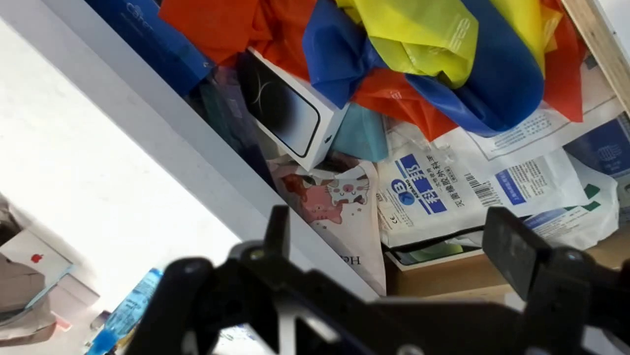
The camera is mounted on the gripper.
Edge to edge, the white phone box at (x=290, y=108) spans 0.127 metres.
The distance between the lens and the crinkly white packet at (x=467, y=192) is 0.387 metres.
